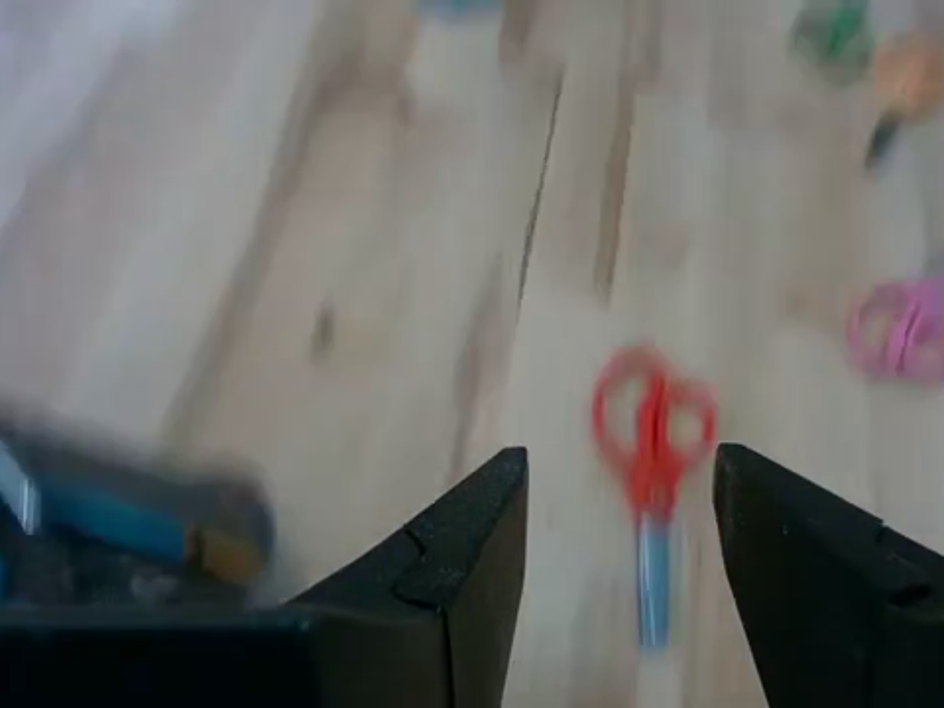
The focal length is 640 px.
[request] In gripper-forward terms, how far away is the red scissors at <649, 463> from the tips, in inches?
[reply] Approximately 5.8 in.
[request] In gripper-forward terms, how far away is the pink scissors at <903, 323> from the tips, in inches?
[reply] Approximately 8.7 in.
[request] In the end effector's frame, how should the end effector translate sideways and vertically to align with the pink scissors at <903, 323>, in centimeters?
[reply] Shift 16.5 cm right and 4.0 cm down.
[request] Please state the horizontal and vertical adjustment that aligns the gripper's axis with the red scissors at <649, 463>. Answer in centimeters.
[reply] Go 2.6 cm right and 8.1 cm down.
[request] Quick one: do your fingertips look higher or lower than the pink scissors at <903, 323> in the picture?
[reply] The fingertips are lower in the picture.
